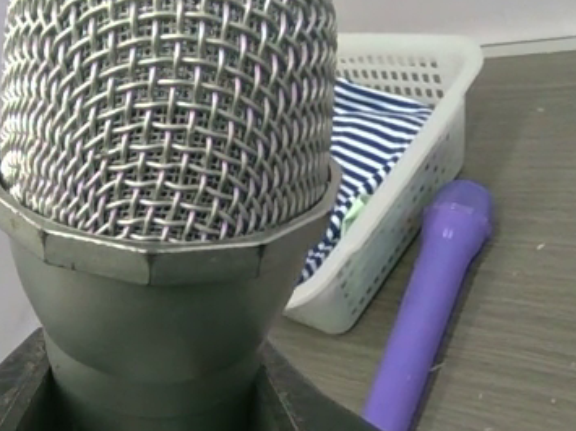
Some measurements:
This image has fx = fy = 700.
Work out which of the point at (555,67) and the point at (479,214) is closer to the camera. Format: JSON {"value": "point at (479,214)"}
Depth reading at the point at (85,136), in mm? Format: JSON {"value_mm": 79}
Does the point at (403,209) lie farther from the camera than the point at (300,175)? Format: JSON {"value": true}
